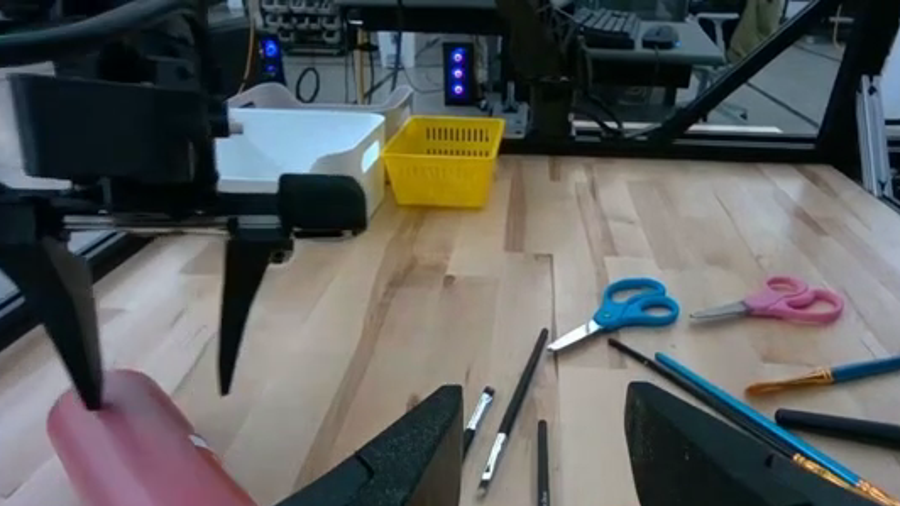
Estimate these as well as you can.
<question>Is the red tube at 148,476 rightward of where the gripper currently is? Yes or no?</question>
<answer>No.</answer>
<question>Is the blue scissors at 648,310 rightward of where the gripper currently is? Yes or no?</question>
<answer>Yes.</answer>
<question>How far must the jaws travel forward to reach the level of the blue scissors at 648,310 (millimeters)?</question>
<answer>286 mm.</answer>
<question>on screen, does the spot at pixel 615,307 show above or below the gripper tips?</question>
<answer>Above.</answer>
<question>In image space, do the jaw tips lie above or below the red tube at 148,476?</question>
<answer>Above.</answer>
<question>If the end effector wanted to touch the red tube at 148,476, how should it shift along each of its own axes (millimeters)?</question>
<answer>Left by 144 mm, down by 75 mm, forward by 77 mm.</answer>
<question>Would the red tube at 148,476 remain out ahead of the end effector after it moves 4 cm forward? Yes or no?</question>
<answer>Yes.</answer>
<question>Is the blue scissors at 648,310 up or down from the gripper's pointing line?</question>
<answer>Down.</answer>
